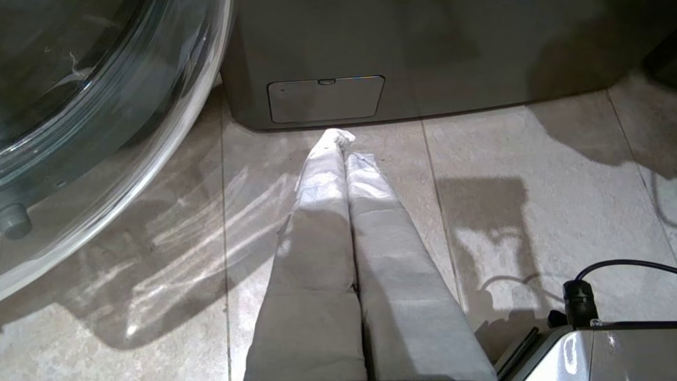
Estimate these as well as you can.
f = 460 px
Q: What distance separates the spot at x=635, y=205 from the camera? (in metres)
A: 0.718 metres
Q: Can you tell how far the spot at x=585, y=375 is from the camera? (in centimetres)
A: 38.9 centimetres
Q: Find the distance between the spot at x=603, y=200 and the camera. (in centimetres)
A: 71.8 centimetres
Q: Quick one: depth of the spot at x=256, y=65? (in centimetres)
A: 55.1 centimetres
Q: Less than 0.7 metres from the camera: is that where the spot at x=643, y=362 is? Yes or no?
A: yes
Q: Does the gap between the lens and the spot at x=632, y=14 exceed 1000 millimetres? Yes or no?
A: no
